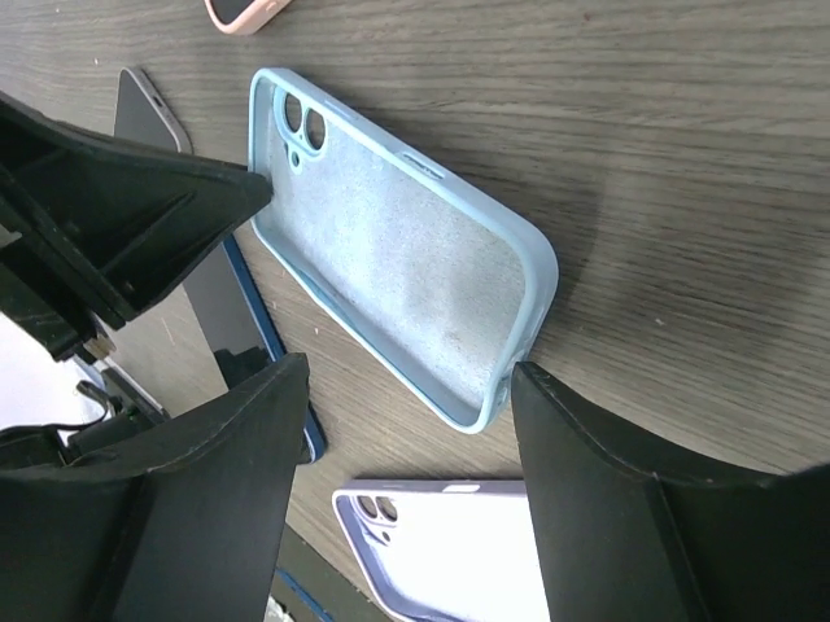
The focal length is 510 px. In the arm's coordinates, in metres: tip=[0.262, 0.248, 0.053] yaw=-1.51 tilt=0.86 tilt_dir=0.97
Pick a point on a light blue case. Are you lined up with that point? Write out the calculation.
Light blue case: pixel (433, 275)
Spot straight below the gripper: (467, 341)
Offset right in the image ≈ -0.016 m
Offset up in the image ≈ 0.019 m
Image right, in the arm's axes = (cos(yaw), sin(yaw)) = (cos(-1.51), sin(-1.51)) = (0.061, -0.998)
Image up, in the arm's axes = (-sin(yaw), cos(yaw)) = (0.998, 0.061)
Move = offset right * image right + offset up * image up = -0.016 * (0.061, -0.998) + 0.019 * (0.998, 0.061) = (0.018, 0.017) m
Goal = tip + move = (0.262, 0.248) + (0.018, 0.017) = (0.280, 0.265) m
Distance to move = sqrt(0.018^2 + 0.017^2) = 0.025 m
Lined up (within 0.02 m)? 0.025 >= 0.02, so no
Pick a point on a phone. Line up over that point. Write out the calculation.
Phone: pixel (231, 314)
Spot straight below the gripper: (467, 341)
Offset right in the image ≈ -0.165 m
Offset up in the image ≈ -0.039 m, ignoring height (the point only appears above the landing spot because of the viewpoint)
Image right, in the arm's axes = (cos(yaw), sin(yaw)) = (cos(-1.51), sin(-1.51)) = (0.061, -0.998)
Image up, in the arm's axes = (-sin(yaw), cos(yaw)) = (0.998, 0.061)
Move = offset right * image right + offset up * image up = -0.165 * (0.061, -0.998) + (-0.039) * (0.998, 0.061) = (-0.049, 0.162) m
Goal = tip + move = (0.262, 0.248) + (-0.049, 0.162) = (0.213, 0.410) m
Distance to move = sqrt((-0.049)^2 + 0.162^2) = 0.169 m
Lined up to begin with (within 0.02 m)? 0.169 >= 0.02, so no
